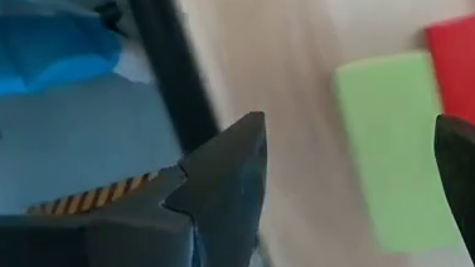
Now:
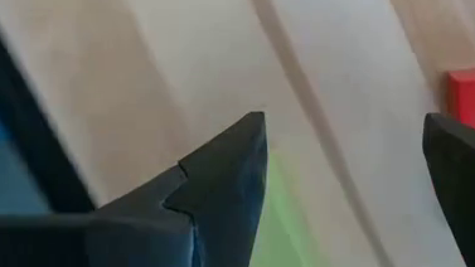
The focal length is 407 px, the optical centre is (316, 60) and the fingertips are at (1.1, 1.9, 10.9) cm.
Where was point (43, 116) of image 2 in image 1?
[176, 17]
